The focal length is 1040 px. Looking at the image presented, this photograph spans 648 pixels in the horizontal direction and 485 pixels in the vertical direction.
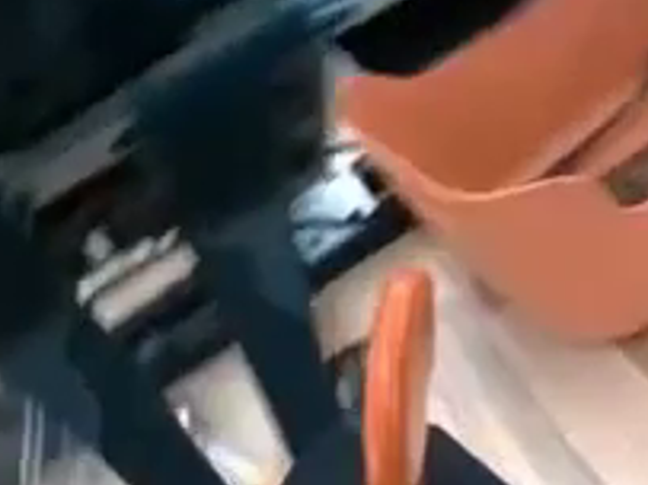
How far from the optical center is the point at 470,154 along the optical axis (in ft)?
2.051

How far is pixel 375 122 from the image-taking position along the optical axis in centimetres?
59.4

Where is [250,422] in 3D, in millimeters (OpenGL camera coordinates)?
(-41, -99, -562)

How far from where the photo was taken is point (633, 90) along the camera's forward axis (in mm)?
611

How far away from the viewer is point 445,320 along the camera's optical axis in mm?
549

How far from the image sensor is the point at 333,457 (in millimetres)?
96

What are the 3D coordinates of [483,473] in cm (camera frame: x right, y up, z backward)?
(1.4, -2.0, -9.1)

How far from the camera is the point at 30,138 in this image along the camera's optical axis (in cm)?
16.1

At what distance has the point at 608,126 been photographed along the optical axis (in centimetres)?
60.1

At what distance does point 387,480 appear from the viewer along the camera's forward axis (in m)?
0.076

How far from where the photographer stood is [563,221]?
442 millimetres
